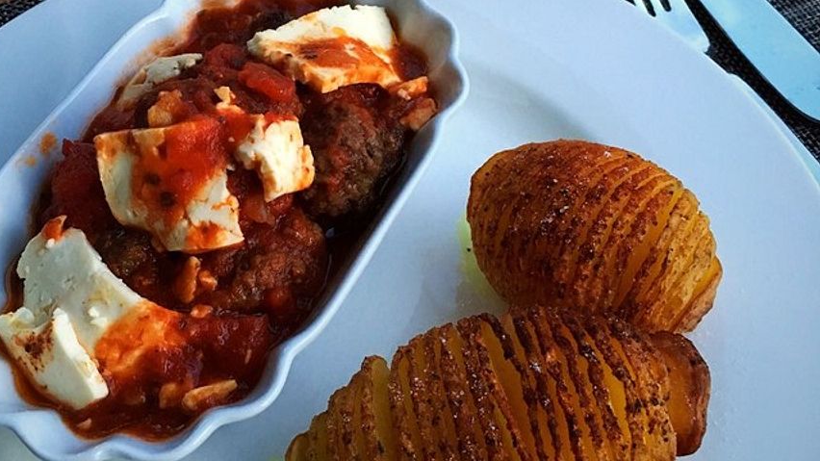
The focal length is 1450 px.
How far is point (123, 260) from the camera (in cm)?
40.7
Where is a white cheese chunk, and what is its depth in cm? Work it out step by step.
Position in the image: (333, 48)
Edge pixels: (248, 48), (395, 46)
Apparent size = √((395 - 248)² + (48 - 46)²) = 147 px
Actual size ≈ 4.5 cm
Distance = focal length × actual size / apparent size = 1450 × 4.5 / 147 = 44.4 cm
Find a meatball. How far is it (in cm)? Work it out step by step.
Position in the image: (350, 149)
Edge pixels: (335, 217), (364, 85)
Apparent size = √((364 - 335)² + (217 - 85)²) = 135 px
Actual size ≈ 4.1 cm
Distance = focal length × actual size / apparent size = 1450 × 4.1 / 135 = 44.0 cm
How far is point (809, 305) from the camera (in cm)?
43.2
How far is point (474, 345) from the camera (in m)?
0.379
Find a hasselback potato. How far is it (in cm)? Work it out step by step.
Position in the image: (594, 235)
Edge pixels: (471, 191), (719, 279)
Apparent size = √((719 - 471)² + (279 - 191)²) = 263 px
Actual size ≈ 7.4 cm
Distance = focal length × actual size / apparent size = 1450 × 7.4 / 263 = 40.8 cm
